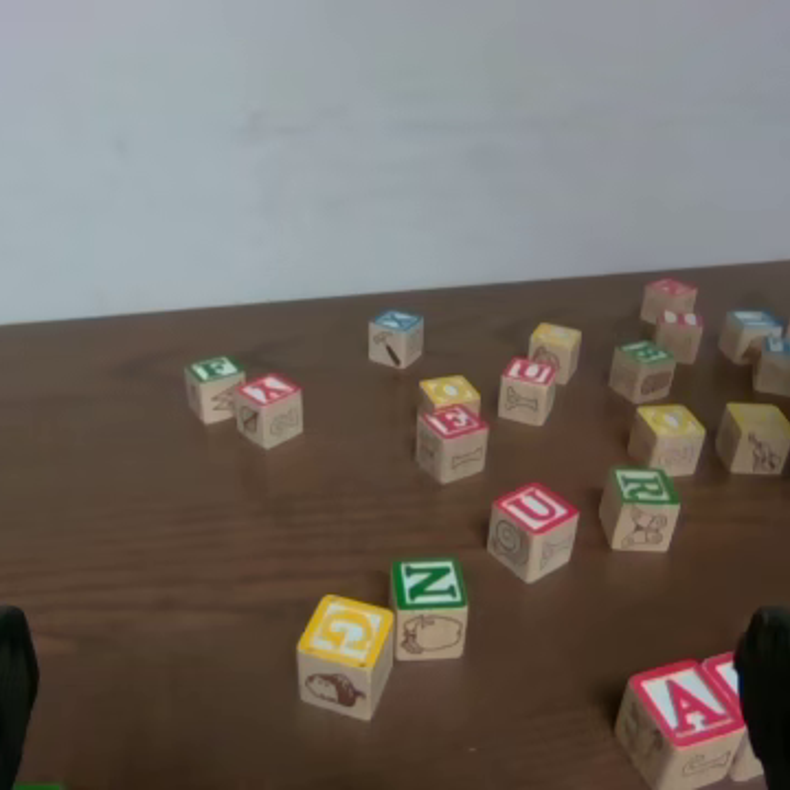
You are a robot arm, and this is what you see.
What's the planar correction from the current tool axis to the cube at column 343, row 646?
left by 1.3 cm, then down by 12.9 cm
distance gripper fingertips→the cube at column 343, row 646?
roughly 18.2 cm
